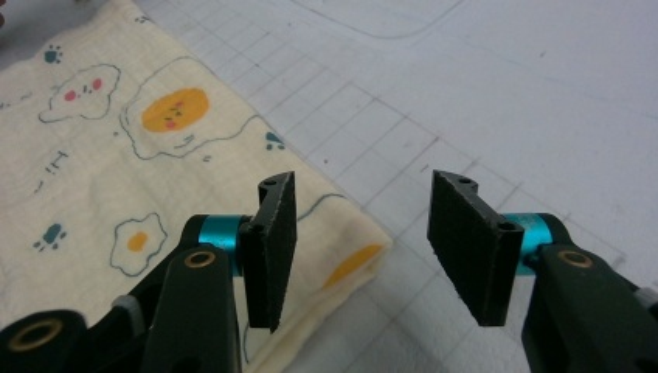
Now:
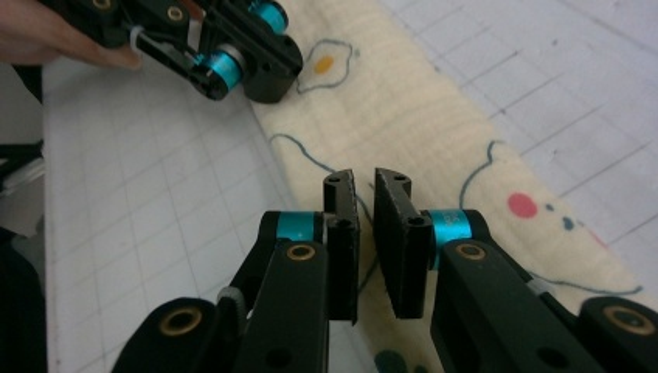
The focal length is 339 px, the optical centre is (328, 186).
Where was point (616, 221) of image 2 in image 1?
[309, 107]
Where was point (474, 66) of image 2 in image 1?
[243, 44]
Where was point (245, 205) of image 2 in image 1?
[86, 156]
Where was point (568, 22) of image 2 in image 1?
[297, 13]
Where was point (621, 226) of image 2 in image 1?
[311, 109]
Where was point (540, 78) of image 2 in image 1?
[279, 44]
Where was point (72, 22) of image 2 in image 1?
out of view
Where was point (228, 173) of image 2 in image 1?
[74, 140]
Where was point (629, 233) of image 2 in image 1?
[314, 111]
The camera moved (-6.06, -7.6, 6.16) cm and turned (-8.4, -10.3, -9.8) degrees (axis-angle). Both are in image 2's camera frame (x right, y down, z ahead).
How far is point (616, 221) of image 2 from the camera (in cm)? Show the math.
Match in image 1: (309, 107)
Lens distortion: small
With the camera's turn undone = (309, 107) rotated by (8.4, 10.3, 9.8) degrees = (390, 55)
Disparity in x = 390 - 616 = -226 px
Pixels from centre = 390 - 328 = 62 px
Depth = (focal length * move right - pixels from centre * move ahead) / disparity = (339 * (-6.06) - 62 * 6.16) / (-226) = (-2054.34 - 381.92) / (-226) = -2436.26 / (-226) = 10.8 cm
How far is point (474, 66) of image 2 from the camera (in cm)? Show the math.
Match in image 1: (243, 44)
Lens distortion: small
With the camera's turn undone = (243, 44) rotated by (8.4, 10.3, 9.8) degrees = (332, -23)
Disparity in x = 332 - 474 = -142 px
Pixels from centre = 332 - 328 = 4 px
Depth = (focal length * move right - pixels from centre * move ahead) / disparity = (339 * (-6.06) - 4 * 6.16) / (-142) = (-2054.34 - 24.64) / (-142) = -2078.98 / (-142) = 14.6 cm
